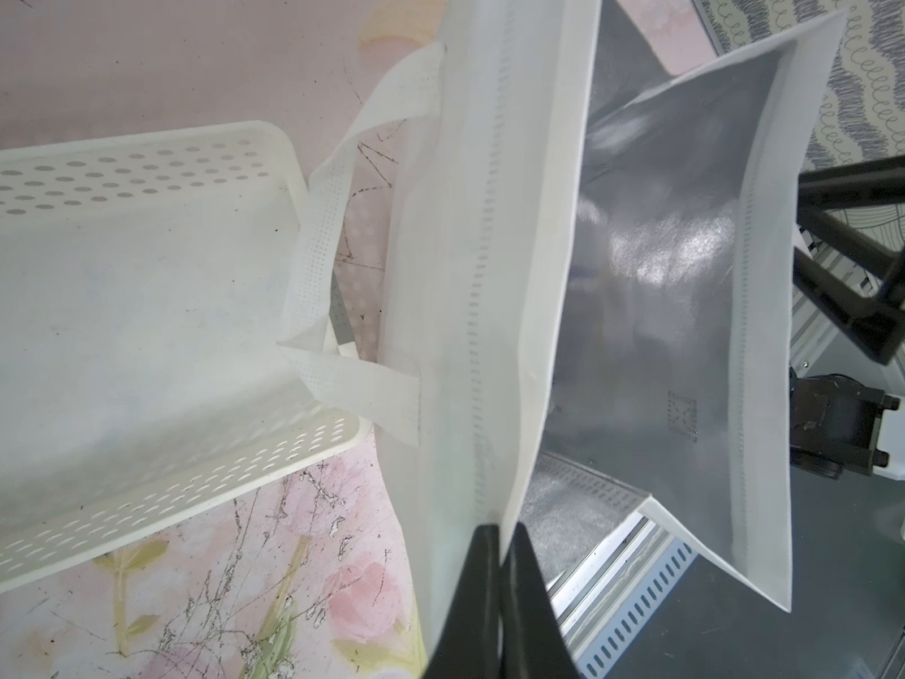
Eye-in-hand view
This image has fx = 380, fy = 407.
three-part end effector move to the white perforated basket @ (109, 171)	left: 25.0 cm, up: 6.3 cm and forward: 19.9 cm
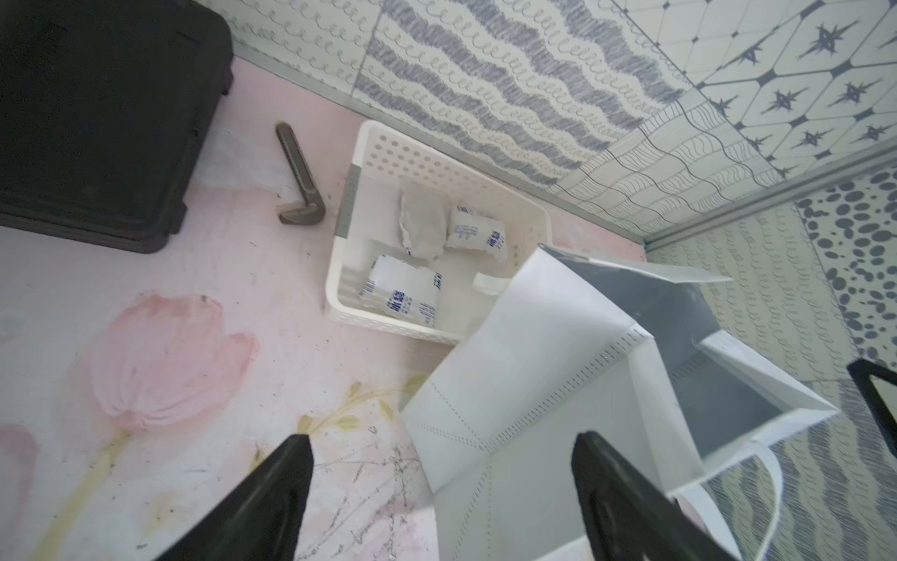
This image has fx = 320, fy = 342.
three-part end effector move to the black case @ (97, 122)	left: 26.3 cm, up: 7.6 cm and forward: 20.0 cm
